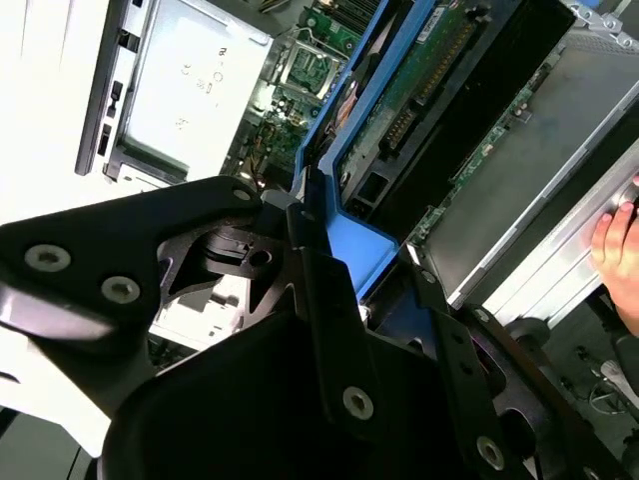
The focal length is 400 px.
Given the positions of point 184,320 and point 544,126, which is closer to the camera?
point 544,126

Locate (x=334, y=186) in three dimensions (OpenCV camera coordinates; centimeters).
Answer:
(0.6, -1.9, 14.4)

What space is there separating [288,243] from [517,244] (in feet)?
0.918

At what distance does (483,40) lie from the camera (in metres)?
0.109

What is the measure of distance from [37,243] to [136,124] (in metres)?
0.261

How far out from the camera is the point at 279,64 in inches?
14.83

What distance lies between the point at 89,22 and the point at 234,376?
0.278m

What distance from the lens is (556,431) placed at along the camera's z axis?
91mm

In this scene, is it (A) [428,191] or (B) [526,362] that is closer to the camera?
(B) [526,362]

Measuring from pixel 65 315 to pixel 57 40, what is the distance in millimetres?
476

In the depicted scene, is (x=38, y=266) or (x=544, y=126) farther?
(x=544, y=126)

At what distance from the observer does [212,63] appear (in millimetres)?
275

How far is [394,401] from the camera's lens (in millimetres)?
76

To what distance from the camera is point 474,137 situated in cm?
12.1

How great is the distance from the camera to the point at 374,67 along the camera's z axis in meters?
0.173

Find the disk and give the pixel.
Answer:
[499, 131]

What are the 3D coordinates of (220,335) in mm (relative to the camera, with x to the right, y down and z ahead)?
(-152, 151, 611)

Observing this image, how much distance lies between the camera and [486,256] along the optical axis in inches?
13.33
